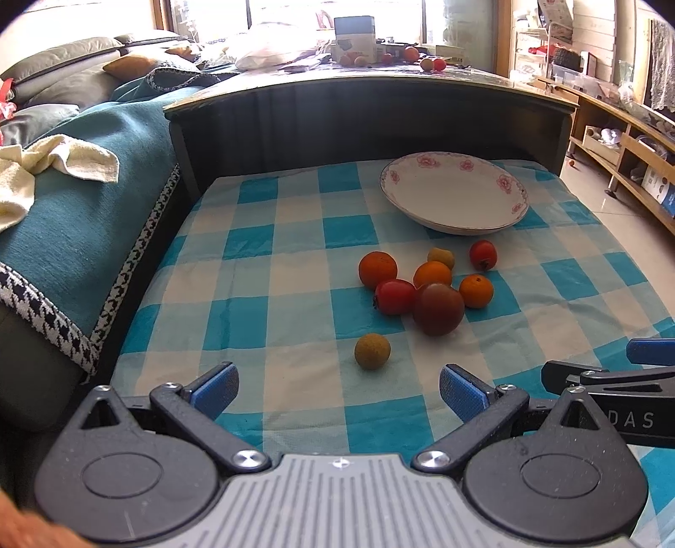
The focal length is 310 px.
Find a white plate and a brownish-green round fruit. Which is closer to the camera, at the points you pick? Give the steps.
White plate: pixel (456, 196), depth ≈ 36.5 cm
Brownish-green round fruit: pixel (372, 351), depth ≈ 21.7 cm
Compare the depths: 21.7 < 36.5
Answer: brownish-green round fruit
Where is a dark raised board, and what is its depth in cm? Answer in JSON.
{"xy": [371, 114], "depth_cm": 38.0}
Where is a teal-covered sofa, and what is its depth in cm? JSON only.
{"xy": [85, 202], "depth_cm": 21.9}
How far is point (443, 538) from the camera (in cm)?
3.8
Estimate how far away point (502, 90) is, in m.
0.337
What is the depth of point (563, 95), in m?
1.107
